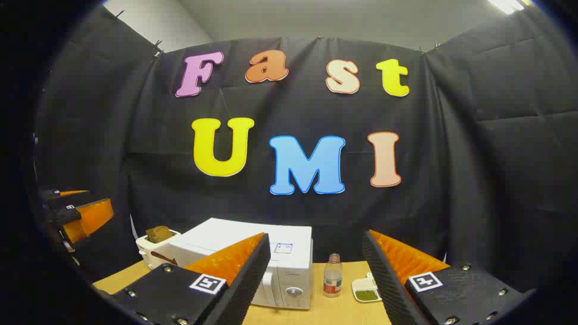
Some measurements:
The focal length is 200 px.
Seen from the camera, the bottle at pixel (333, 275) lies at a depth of 0.468 m.
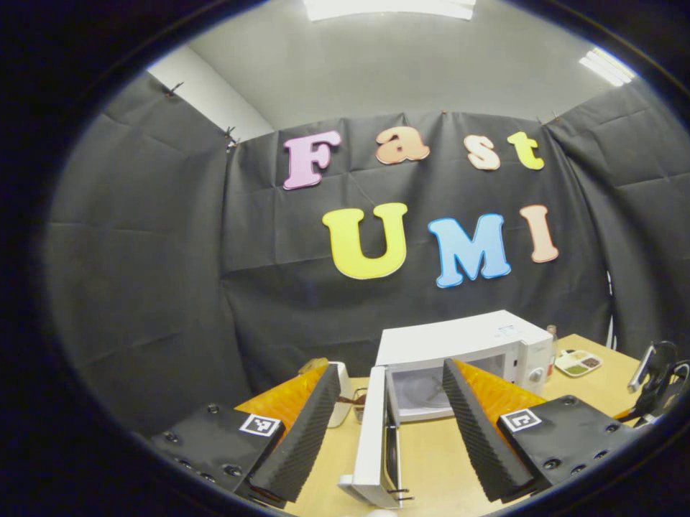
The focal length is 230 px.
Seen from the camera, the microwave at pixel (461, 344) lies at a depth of 0.477 m.
